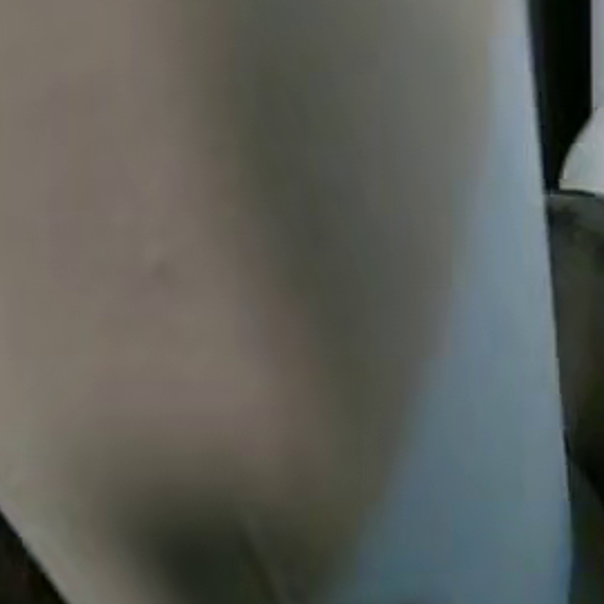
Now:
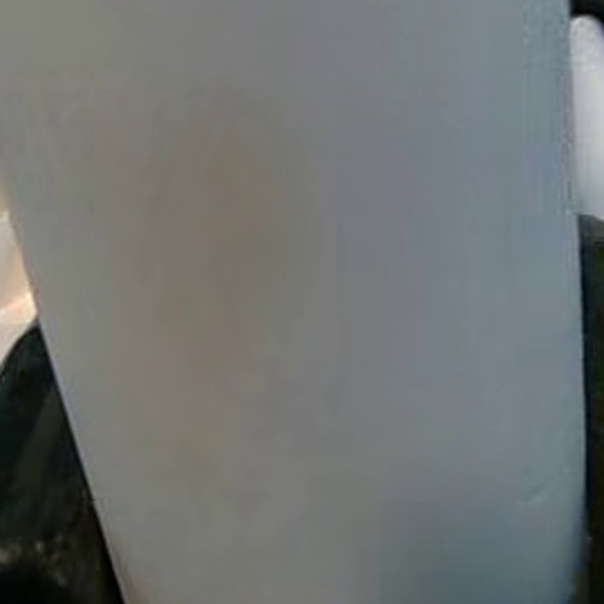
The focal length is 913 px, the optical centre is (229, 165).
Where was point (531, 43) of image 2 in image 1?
moved
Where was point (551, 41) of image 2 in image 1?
moved
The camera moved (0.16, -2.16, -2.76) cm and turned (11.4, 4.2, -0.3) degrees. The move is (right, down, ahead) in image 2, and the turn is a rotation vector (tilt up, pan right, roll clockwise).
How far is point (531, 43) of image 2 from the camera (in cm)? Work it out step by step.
Match in image 1: it moved, so can't triangulate
Estimated depth ≈ 5.5 cm
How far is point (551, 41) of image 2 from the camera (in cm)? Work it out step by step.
Match in image 1: it moved, so can't triangulate
Estimated depth ≈ 5.7 cm
